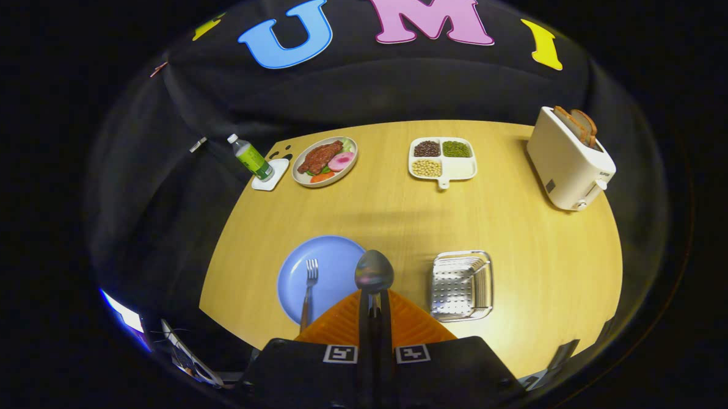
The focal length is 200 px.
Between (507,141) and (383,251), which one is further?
(507,141)

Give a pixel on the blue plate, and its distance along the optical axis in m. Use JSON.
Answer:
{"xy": [329, 256], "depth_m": 0.361}

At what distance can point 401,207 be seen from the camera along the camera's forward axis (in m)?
0.40

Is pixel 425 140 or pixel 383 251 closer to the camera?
pixel 383 251

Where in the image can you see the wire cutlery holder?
[462, 285]

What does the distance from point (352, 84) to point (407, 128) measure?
0.796 feet

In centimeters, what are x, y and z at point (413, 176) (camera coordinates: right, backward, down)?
(10.8, -42.5, -7.2)

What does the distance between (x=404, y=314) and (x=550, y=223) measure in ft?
1.24

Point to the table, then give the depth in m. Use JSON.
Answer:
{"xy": [531, 243], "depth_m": 0.258}

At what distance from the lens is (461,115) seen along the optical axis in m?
0.56

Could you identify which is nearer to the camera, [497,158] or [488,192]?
[488,192]

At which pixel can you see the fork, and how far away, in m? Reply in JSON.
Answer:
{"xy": [310, 282], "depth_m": 0.336}

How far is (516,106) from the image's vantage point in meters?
0.45

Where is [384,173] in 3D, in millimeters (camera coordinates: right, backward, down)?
(48, -476, -87)

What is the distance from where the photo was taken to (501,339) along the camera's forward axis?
17.8 cm

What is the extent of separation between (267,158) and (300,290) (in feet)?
2.11

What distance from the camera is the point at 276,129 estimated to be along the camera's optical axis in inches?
29.55

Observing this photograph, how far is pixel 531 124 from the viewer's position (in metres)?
0.49

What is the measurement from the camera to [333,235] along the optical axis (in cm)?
40.3

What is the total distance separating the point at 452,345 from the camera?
56 mm

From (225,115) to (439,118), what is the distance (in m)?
0.90
